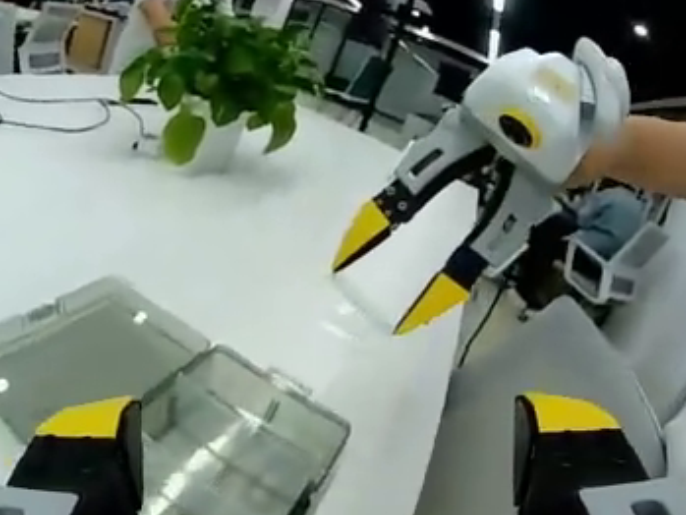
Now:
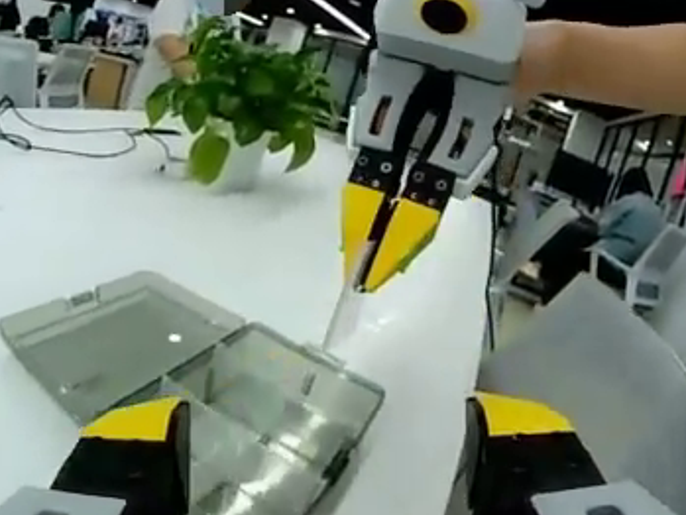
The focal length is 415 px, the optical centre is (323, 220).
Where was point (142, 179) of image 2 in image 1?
[113, 158]
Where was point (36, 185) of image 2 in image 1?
[2, 167]
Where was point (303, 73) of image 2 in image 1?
[287, 51]
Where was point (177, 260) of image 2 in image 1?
[144, 256]
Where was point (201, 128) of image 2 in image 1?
[176, 106]
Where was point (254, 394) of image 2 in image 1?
[217, 424]
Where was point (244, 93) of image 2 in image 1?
[224, 70]
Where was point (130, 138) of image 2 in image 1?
[105, 109]
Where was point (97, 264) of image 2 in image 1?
[60, 262]
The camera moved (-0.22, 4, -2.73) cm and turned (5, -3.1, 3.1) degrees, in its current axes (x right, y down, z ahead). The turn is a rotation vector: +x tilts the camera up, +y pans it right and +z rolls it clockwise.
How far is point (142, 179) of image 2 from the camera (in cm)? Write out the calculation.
In image 1: (113, 158)
Lens distortion: too large to triangulate
Depth by eye ~ 66.2 cm
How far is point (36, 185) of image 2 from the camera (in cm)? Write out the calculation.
In image 1: (2, 167)
Lens distortion: too large to triangulate
Depth by eye ~ 49.5 cm
